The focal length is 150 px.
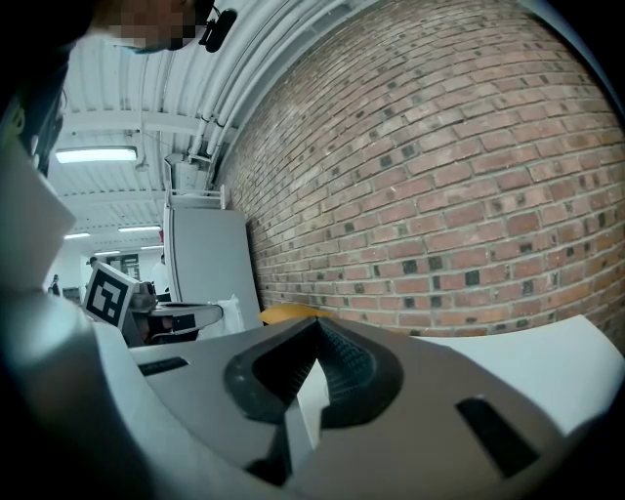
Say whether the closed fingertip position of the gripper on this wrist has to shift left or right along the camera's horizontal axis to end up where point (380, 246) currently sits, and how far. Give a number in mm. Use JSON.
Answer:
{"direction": "right", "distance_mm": 224}

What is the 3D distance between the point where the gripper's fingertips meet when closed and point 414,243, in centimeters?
42.3

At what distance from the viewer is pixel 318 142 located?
597 mm

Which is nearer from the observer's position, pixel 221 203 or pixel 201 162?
pixel 221 203

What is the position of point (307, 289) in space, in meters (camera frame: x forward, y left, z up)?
(0.735, 0.042, -0.216)

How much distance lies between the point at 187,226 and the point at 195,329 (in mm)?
884

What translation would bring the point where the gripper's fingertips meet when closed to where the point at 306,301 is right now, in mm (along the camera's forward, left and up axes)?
(643, 42, -232)

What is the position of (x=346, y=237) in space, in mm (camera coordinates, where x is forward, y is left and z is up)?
(556, -118, 36)

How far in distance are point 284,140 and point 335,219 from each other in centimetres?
62.1

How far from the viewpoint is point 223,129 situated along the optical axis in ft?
3.679

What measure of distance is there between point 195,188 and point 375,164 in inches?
112.69

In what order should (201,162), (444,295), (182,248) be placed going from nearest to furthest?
(444,295), (182,248), (201,162)

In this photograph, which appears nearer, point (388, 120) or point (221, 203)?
point (388, 120)

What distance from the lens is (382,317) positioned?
18.79 inches

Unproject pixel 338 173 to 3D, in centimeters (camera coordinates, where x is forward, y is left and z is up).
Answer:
(54.9, -9.2, 29.6)

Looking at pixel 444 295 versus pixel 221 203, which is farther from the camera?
pixel 221 203

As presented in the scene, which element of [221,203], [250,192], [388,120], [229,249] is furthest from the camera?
[221,203]

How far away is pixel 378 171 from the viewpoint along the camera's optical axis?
443mm

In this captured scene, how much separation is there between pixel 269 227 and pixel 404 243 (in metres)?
0.789

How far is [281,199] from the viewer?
32.12 inches

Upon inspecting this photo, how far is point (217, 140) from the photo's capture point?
1226mm

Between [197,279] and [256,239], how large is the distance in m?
0.497

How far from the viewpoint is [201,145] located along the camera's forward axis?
1.409 metres

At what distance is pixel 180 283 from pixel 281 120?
1.179 meters

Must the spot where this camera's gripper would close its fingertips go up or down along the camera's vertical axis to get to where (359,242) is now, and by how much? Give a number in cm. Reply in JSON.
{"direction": "up", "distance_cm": 7.0}

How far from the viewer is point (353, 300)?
557mm

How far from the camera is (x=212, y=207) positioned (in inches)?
58.34
